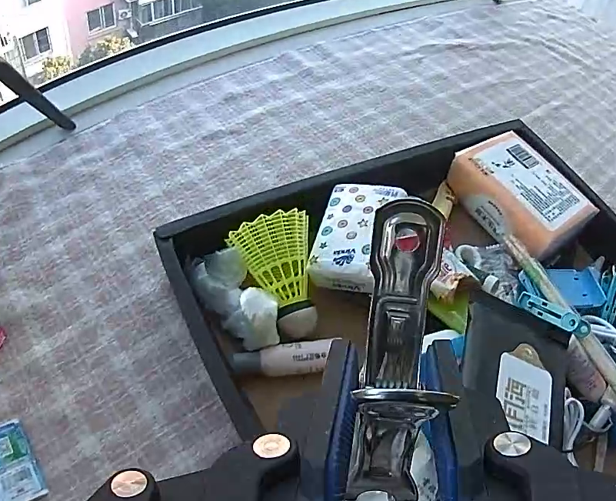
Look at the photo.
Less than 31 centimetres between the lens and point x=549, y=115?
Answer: no
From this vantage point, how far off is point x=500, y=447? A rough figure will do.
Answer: about 7 centimetres
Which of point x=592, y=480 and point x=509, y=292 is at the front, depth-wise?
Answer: point x=592, y=480
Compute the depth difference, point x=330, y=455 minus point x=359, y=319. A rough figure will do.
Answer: about -24 centimetres
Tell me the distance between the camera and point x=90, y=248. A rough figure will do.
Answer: about 34 centimetres
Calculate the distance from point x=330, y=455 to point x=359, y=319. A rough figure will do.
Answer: about 24 centimetres
